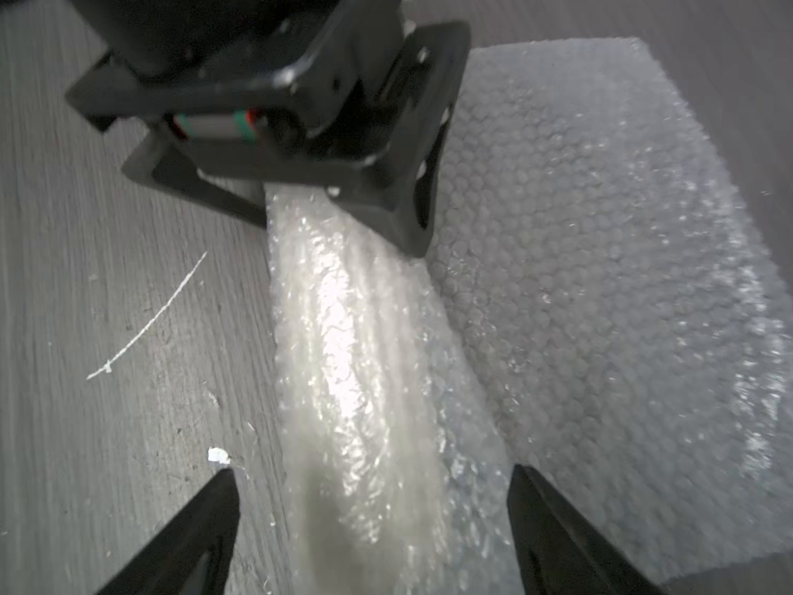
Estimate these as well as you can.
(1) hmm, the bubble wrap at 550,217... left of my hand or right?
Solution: Right, I think.
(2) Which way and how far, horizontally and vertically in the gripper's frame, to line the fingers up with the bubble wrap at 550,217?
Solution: You'd move 95mm to the right and 26mm up.
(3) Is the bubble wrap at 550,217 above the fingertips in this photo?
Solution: Yes.
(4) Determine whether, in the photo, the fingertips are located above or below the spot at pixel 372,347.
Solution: The fingertips appear below the spot at pixel 372,347 in the photo.
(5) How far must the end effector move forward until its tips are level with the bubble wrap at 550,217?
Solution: 139mm ahead.
